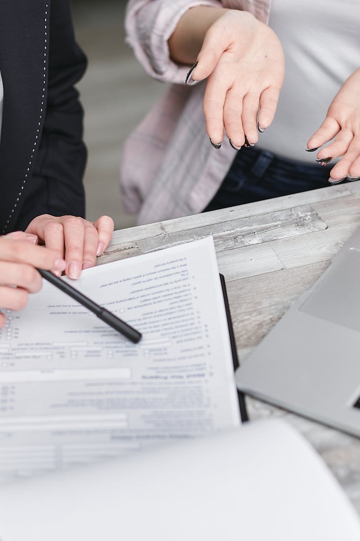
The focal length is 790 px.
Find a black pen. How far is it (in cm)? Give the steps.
Location: (92, 306)
Opposite edges: (38, 268), (139, 339)
Span in the image = √((139 − 38)² + (339 − 268)²) = 123 px
Real span ≈ 11.0 cm
Distance from the camera = focal length × real span ÷ span in the image = 790 × 11.0 ÷ 123 = 70.7 cm
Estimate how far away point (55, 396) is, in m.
0.66
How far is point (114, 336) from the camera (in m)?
0.70
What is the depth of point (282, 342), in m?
0.68
